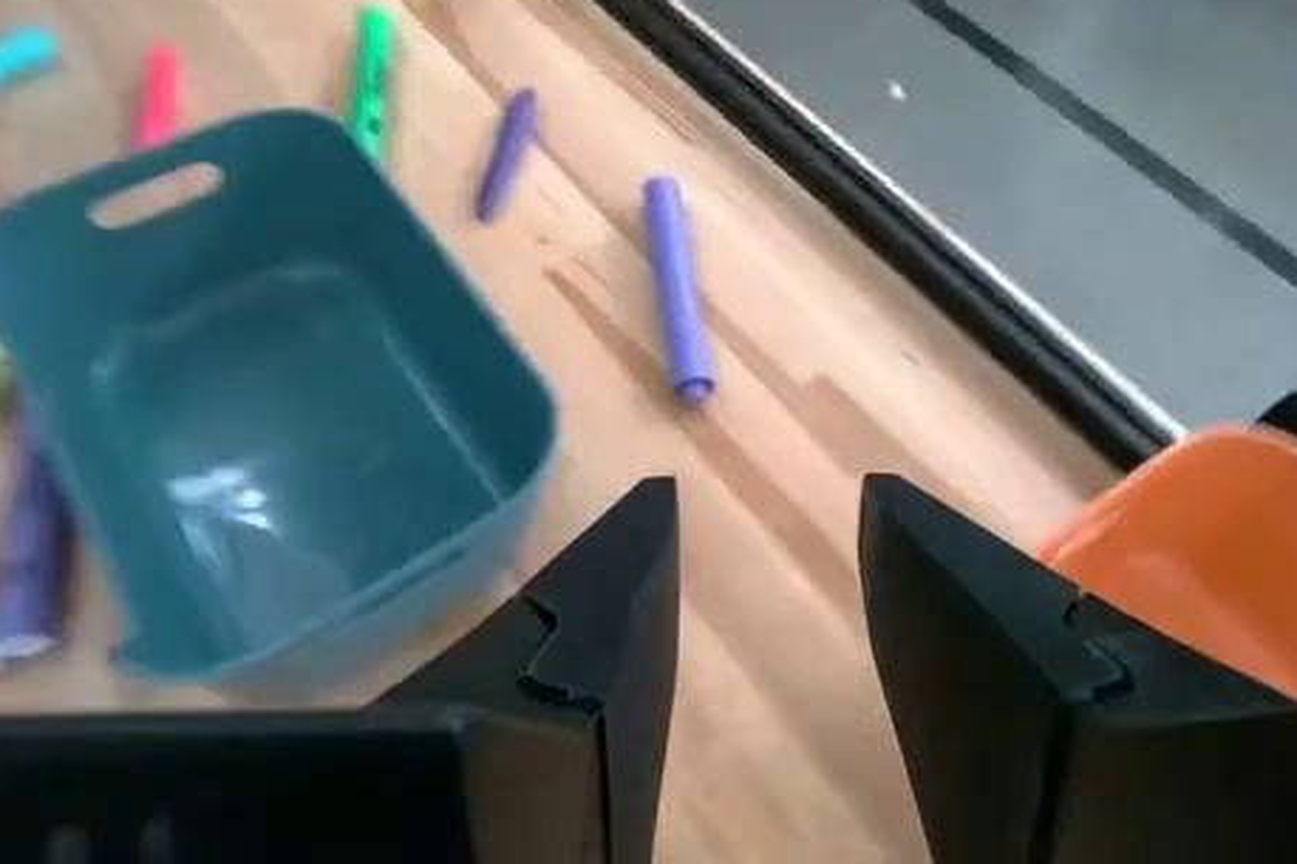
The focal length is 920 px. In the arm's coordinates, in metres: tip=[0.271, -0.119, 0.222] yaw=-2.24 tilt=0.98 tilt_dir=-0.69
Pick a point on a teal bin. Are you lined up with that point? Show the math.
Teal bin: at (293, 406)
Where the gripper would land if it went straight down: (695, 828)
Gap right in the picture ≈ -0.167 m
Gap up in the picture ≈ 0.152 m
Picture right, in the arm's axes = (cos(yaw), sin(yaw)) = (cos(-2.24), sin(-2.24)) = (-0.620, -0.784)
Picture up, in the arm's axes = (-sin(yaw), cos(yaw)) = (0.784, -0.620)
Move = gap right × picture right + gap up × picture up = -0.167 × (-0.620, -0.784) + 0.152 × (0.784, -0.620) = (0.223, 0.037) m
Target = tip + move = (0.271, -0.119) + (0.223, 0.037) = (0.494, -0.082) m
Length of the move = √(0.223² + 0.037²) = 0.226 m
Lined up (within 0.02 m)? 0.226 ≥ 0.02, so no
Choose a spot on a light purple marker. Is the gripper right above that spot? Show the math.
Light purple marker: at (35, 539)
Where the gripper would land if it went straight down: (695, 828)
Gap right in the picture ≈ -0.239 m
Gap up in the picture ≈ 0.085 m
Picture right, in the arm's axes = (cos(yaw), sin(yaw)) = (cos(-2.24), sin(-2.24)) = (-0.620, -0.784)
Picture up, in the arm's axes = (-sin(yaw), cos(yaw)) = (0.784, -0.620)
Move = gap right × picture right + gap up × picture up = -0.239 × (-0.620, -0.784) + 0.085 × (0.784, -0.620) = (0.215, 0.135) m
Target = tip + move = (0.271, -0.119) + (0.215, 0.135) = (0.486, 0.016) m
Length of the move = √(0.215² + 0.135²) = 0.254 m
Lined up (within 0.02 m)? 0.254 ≥ 0.02, so no
